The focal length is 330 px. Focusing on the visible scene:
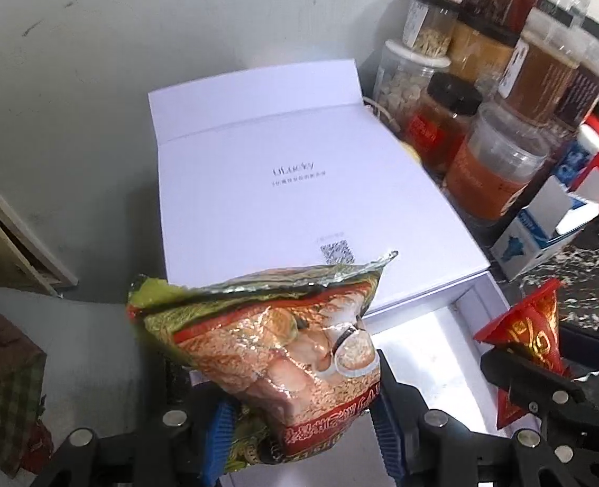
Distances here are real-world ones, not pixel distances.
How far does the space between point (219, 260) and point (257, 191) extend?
6.6 centimetres

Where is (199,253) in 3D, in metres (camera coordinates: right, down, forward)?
(-0.067, 0.006, 0.210)

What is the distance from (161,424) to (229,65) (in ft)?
1.30

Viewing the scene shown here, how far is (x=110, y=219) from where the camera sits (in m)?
0.56

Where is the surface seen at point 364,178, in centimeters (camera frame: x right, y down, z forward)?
(5.3, -5.4, 25.8)

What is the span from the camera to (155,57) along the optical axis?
325mm

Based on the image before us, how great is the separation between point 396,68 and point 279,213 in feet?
0.78

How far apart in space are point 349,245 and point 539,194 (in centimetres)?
17.7

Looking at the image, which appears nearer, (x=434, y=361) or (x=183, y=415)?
(x=183, y=415)

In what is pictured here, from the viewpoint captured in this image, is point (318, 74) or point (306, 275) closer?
point (306, 275)

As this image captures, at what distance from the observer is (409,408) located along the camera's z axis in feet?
0.25

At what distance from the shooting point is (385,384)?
0.288 ft

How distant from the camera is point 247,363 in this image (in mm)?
69

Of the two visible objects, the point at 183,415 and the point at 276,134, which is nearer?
the point at 183,415

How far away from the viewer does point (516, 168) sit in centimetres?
24.1

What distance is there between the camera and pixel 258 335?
73 mm

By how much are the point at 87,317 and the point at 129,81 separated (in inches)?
16.90

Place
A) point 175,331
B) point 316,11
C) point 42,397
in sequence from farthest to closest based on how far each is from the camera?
point 42,397 > point 316,11 > point 175,331

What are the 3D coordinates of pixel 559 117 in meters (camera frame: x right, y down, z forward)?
(0.252, -0.131, 0.225)

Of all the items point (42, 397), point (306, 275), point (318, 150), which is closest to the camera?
point (306, 275)

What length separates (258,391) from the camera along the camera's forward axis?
6.9 centimetres

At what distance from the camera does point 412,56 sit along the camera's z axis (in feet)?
1.00

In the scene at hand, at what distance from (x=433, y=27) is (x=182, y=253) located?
0.35 meters
